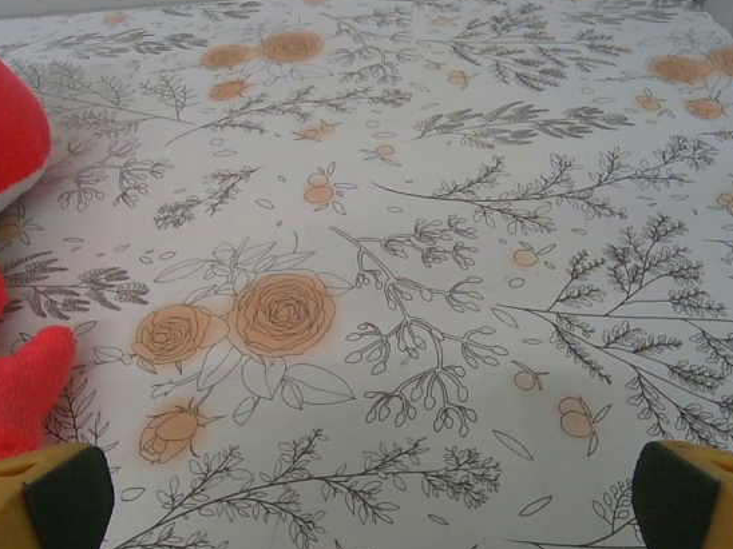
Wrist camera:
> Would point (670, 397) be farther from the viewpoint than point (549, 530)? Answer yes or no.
yes
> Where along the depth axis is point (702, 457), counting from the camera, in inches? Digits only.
3.2
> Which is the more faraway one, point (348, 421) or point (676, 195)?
point (676, 195)
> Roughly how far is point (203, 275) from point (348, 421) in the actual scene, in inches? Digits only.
3.4
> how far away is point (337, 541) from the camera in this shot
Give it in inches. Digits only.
5.8
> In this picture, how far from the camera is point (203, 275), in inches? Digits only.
8.3
